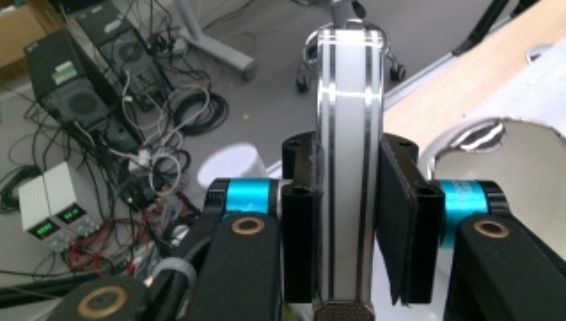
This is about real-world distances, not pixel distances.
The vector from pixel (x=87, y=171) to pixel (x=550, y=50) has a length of 1.47 metres.
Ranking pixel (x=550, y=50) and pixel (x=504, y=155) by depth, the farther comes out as pixel (x=550, y=50).
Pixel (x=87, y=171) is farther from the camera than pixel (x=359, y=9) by 0.37 metres.
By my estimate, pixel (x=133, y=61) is 1.45 metres from the camera.
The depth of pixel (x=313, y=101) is 1.40 metres.
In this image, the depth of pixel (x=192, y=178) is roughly 1.33 metres.
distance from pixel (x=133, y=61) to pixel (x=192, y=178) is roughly 0.51 metres
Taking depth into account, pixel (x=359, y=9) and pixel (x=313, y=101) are 0.39 metres apart.
